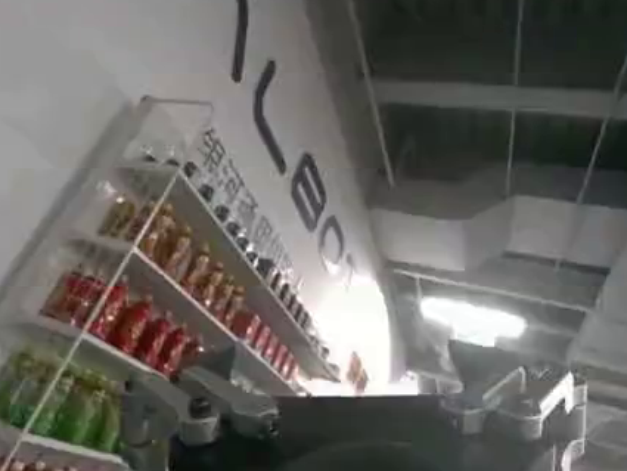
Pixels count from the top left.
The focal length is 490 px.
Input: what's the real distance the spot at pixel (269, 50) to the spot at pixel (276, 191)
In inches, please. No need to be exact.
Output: 34in
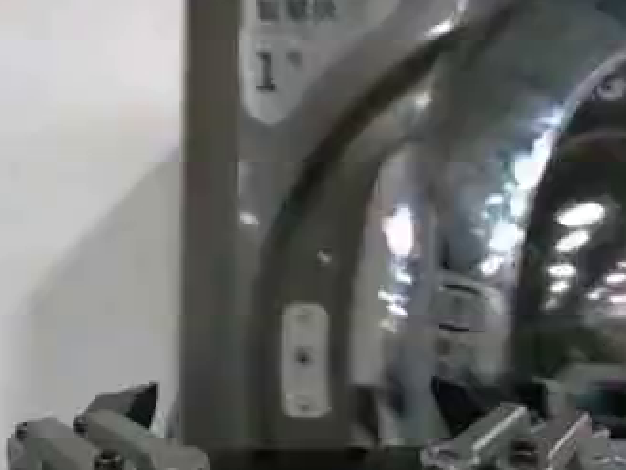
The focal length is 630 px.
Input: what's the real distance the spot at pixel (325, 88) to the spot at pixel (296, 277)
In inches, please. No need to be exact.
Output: 6in
